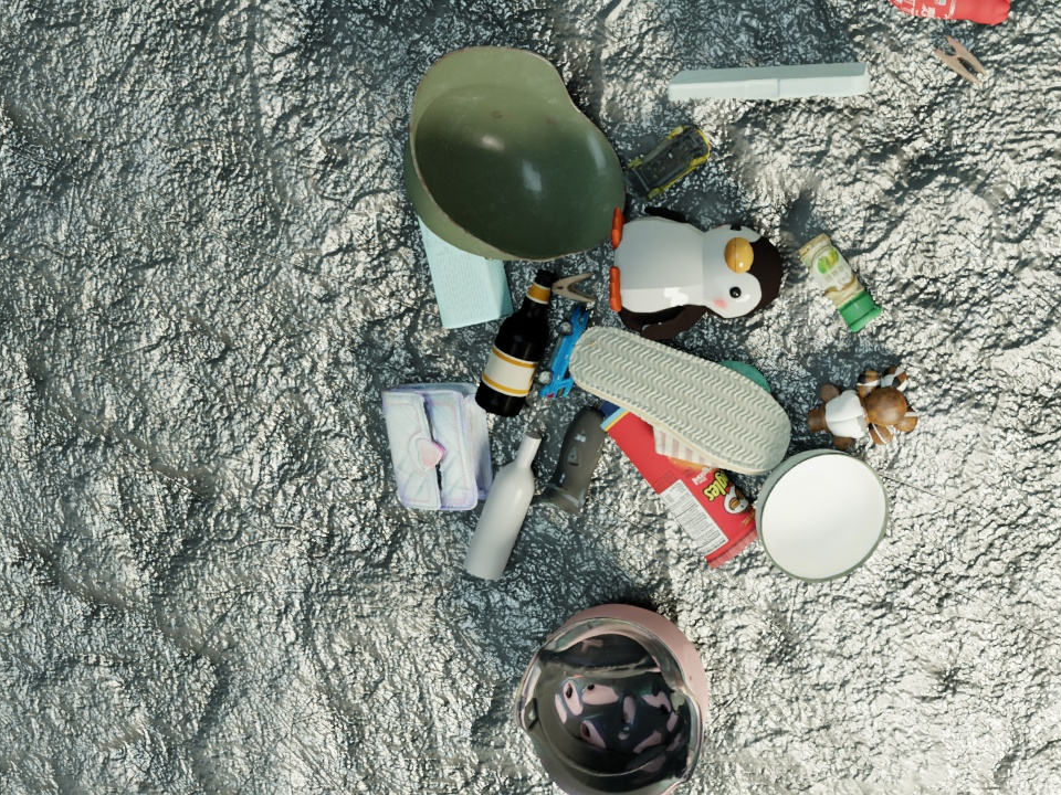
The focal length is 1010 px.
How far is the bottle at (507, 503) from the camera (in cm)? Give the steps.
Opposite edges: (535, 427), (478, 577)
True size across the view ≈ 20.2 cm
Apparent size = √((535 - 478)² + (577 - 427)²) = 160 px
Distance = focal length · true size / apparent size = 1010 · 20.2 / 160 = 127.5 cm
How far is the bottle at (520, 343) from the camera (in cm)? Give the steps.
Opposite edges: (547, 269), (493, 414)
True size across the view ≈ 18.6 cm
Apparent size = √((547 - 493)² + (414 - 269)²) = 155 px
Distance = focal length · true size / apparent size = 1010 · 18.6 / 155 = 121.2 cm
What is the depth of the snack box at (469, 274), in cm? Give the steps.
Opposite edges: (420, 219), (446, 328)
True size across the view ≈ 13.5 cm
Apparent size = √((446 - 420)² + (328 - 219)²) = 112 px
Distance = focal length · true size / apparent size = 1010 · 13.5 / 112 = 121.7 cm
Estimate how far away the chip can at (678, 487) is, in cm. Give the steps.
Opposite edges: (604, 403), (726, 562)
True size across the view ≈ 23.6 cm
Apparent size = √((726 - 604)² + (562 - 403)²) = 200 px
Distance = focal length · true size / apparent size = 1010 · 23.6 / 200 = 119.2 cm
